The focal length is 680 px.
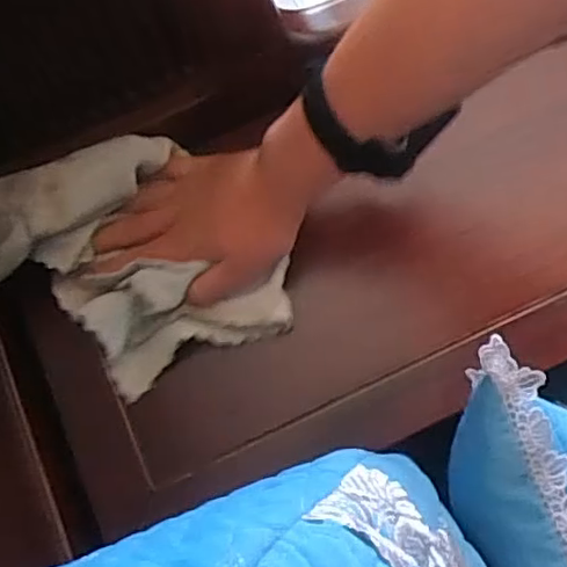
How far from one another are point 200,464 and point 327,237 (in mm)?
195

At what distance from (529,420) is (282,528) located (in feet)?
0.74

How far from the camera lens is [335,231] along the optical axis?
1.768 ft

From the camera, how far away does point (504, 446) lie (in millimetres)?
407

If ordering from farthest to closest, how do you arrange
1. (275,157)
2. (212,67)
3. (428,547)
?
(212,67) → (275,157) → (428,547)

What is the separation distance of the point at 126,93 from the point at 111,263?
12.8 cm

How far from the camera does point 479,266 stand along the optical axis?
520 millimetres

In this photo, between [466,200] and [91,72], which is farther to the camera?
[466,200]

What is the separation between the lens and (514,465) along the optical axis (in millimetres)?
406

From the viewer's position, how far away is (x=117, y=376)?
510 millimetres

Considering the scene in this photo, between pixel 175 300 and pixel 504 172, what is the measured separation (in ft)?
0.90

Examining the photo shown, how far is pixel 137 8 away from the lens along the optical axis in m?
0.43

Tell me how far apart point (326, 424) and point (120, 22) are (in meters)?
0.30

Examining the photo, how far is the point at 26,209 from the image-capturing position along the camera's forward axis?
0.48 meters

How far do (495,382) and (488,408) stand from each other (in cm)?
2.1

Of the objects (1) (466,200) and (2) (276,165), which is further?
(1) (466,200)

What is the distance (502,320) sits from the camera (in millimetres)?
505

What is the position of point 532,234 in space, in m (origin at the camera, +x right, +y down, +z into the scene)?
(0.193, -0.038, 0.519)

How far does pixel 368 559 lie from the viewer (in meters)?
0.24

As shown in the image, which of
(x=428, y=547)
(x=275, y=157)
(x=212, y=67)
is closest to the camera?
(x=428, y=547)

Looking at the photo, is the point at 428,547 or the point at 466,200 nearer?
the point at 428,547

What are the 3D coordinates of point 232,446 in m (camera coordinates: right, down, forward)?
(-0.036, 0.118, 0.499)

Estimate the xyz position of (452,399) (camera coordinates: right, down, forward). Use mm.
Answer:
(123, 84, 491)
